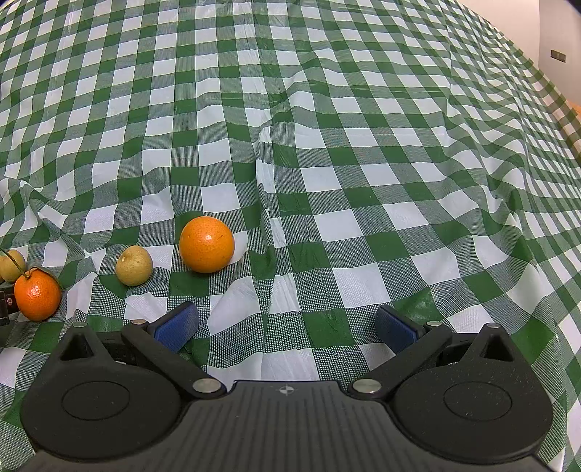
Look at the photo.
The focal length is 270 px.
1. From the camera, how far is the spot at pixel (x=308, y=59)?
Somewhere near 34.0 centimetres.
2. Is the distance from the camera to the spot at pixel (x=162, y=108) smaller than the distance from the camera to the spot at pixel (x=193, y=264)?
No
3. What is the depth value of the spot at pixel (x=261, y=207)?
Roughly 21.7 centimetres.
